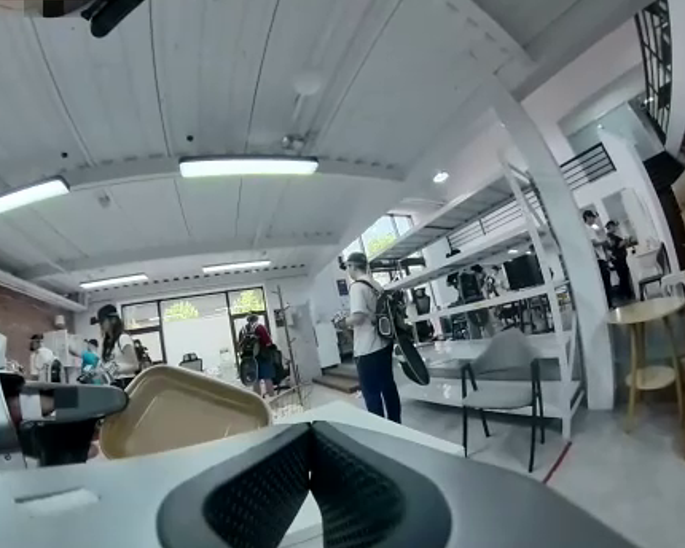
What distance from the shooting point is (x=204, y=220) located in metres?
2.976

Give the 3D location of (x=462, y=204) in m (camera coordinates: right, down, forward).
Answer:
(1.054, -0.620, 2.039)

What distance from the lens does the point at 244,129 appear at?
6.281 feet

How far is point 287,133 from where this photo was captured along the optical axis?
6.934 feet

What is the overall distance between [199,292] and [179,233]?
81.14 inches

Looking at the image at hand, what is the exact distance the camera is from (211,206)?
108.15 inches

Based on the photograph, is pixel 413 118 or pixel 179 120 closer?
pixel 179 120

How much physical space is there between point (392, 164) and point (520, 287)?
2.564 m

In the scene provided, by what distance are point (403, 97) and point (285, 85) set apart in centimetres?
106.5

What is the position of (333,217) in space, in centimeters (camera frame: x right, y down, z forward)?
(-13.6, -93.5, 397.8)

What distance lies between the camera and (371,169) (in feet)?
9.475

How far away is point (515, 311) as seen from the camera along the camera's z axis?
408.9 cm

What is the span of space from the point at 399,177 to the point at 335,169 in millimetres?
909

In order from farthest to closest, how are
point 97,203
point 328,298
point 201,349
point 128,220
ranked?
1. point 328,298
2. point 201,349
3. point 128,220
4. point 97,203

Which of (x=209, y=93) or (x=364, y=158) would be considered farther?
(x=364, y=158)

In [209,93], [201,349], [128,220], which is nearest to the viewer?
[209,93]

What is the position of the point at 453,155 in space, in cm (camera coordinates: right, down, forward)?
(129.5, -139.4, 264.9)

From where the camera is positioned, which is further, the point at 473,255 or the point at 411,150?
the point at 411,150

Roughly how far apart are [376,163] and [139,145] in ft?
8.230

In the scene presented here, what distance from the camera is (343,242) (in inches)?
184.17

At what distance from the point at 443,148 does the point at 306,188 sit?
5.528 feet

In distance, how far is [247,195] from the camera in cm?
282.2

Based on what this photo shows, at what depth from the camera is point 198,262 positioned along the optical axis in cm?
411.7
